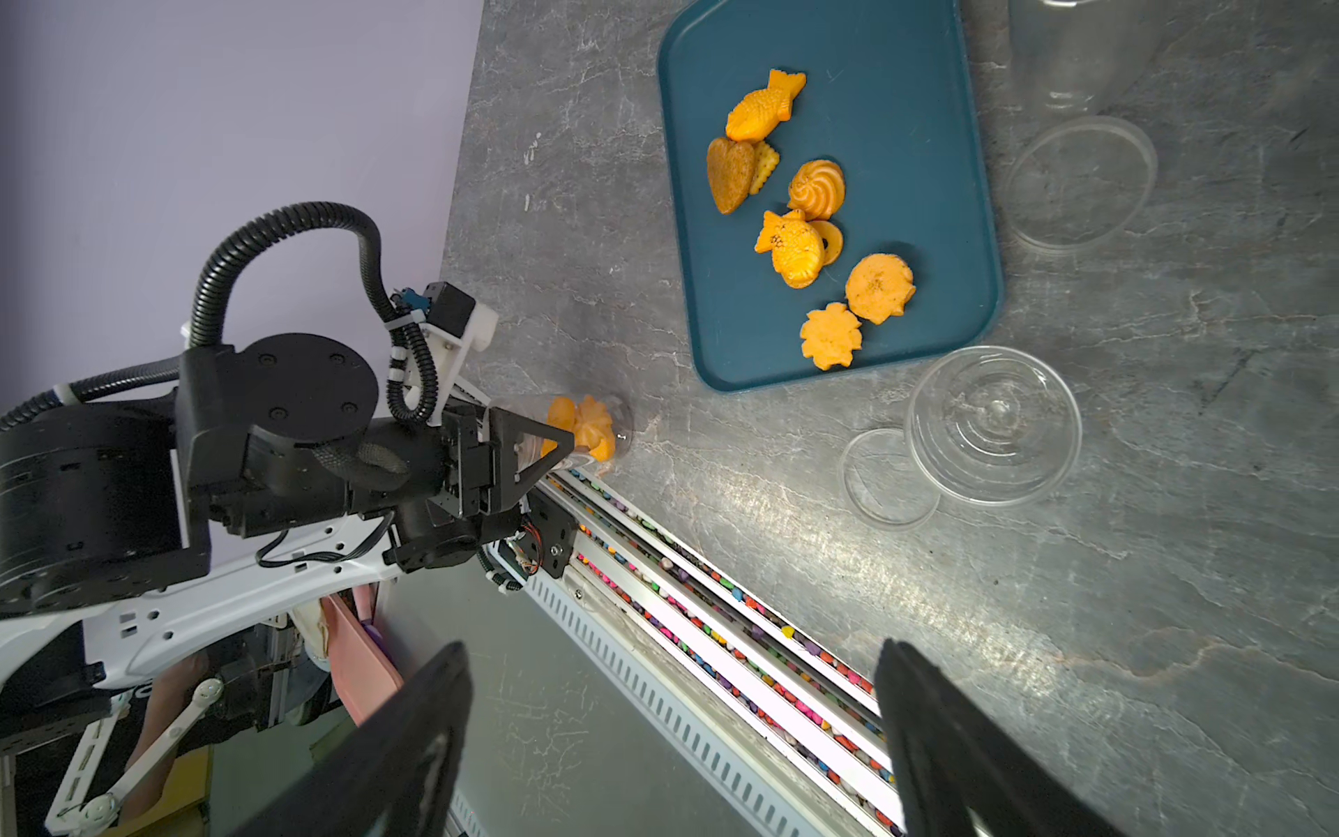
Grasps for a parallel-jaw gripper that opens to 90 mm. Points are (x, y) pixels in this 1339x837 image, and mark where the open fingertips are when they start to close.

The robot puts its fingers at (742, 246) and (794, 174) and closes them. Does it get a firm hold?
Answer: No

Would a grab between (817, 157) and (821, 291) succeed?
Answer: Yes

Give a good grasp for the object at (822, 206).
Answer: [[759, 266], [860, 187]]

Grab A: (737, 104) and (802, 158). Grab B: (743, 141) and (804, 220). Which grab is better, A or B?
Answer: A

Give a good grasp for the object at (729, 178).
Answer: [[718, 131], [770, 213]]

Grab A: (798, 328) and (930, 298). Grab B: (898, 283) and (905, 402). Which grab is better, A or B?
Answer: A

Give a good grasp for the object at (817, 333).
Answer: [[831, 289], [888, 346]]

